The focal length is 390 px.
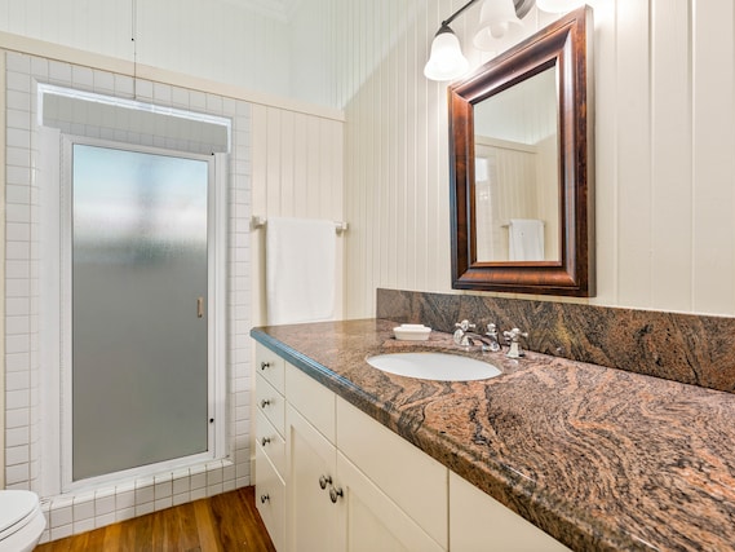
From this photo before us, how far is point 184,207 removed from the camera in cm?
198

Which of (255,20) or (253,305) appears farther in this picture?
(255,20)

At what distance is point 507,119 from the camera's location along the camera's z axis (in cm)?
124

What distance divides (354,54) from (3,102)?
161 centimetres

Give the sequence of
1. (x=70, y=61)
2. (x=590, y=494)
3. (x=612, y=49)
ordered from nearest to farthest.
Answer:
(x=590, y=494) < (x=612, y=49) < (x=70, y=61)

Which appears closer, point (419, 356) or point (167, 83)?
point (419, 356)

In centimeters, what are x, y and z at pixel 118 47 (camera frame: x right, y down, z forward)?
(-156, -144, 248)

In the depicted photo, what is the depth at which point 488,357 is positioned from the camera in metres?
1.08

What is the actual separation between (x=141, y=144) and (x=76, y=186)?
342 millimetres

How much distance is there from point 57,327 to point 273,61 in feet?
7.60

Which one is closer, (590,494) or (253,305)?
(590,494)

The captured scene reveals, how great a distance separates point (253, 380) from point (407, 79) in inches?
65.9

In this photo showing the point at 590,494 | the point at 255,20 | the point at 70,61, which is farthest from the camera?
the point at 255,20

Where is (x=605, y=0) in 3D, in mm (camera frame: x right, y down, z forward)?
(593, -686, 946)

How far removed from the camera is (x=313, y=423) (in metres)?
1.06

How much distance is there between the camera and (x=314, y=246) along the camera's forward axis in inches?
85.2

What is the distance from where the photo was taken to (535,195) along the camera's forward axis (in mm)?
1140

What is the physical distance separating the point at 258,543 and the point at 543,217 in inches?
66.3

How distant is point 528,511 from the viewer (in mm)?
423

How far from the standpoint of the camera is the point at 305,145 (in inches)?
87.3

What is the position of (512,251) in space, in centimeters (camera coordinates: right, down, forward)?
(46, -8, 121)

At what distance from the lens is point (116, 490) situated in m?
1.78

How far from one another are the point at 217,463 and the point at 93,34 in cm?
261
